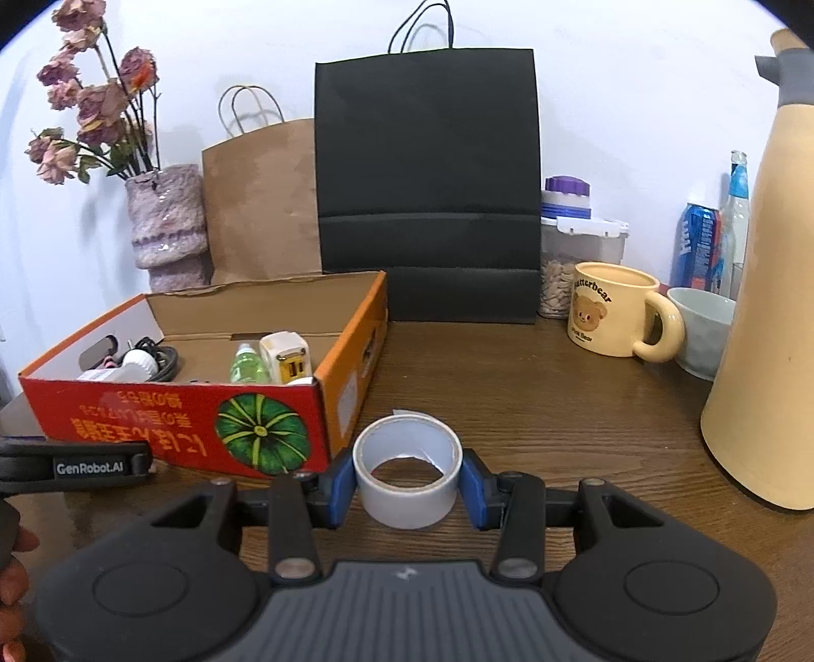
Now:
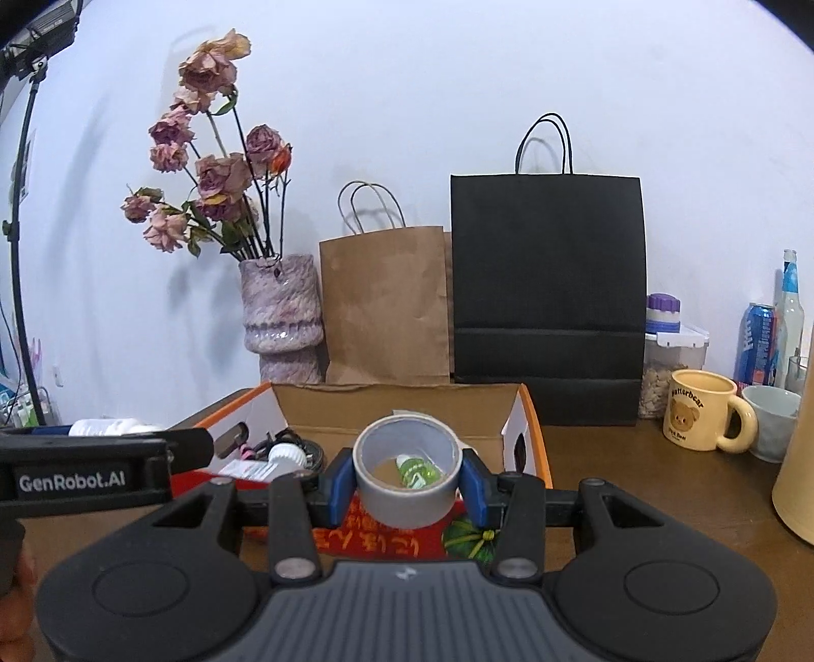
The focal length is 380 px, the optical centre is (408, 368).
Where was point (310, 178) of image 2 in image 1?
[194, 89]
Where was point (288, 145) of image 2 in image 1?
[150, 60]
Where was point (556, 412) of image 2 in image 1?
[436, 306]
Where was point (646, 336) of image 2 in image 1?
[543, 221]
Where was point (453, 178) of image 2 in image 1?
[318, 66]
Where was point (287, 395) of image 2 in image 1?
[158, 305]
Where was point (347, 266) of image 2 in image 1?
[224, 171]
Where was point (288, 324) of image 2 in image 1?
[168, 235]
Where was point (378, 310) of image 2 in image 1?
[253, 210]
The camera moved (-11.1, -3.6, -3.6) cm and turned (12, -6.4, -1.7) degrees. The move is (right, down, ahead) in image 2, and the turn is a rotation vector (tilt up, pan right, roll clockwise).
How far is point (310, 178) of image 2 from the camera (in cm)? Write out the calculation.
Same point in image 1: (194, 89)
Lens distortion: too large to triangulate
Depth by eye ≈ 58.5 cm
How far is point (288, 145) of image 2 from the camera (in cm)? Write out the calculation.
Same point in image 1: (150, 60)
Lens distortion: too large to triangulate
Depth by eye ≈ 37.8 cm
